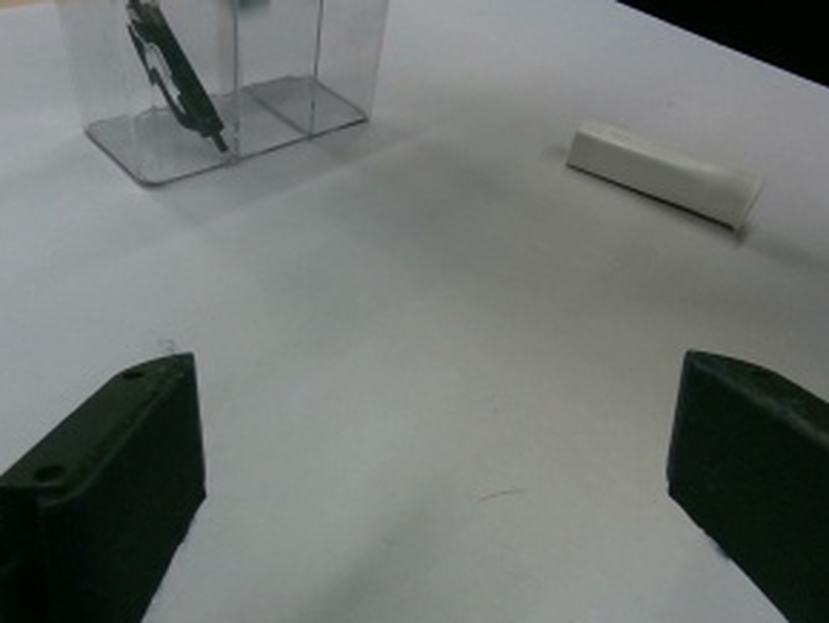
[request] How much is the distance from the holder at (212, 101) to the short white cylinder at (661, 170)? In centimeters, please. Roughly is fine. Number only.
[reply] 21
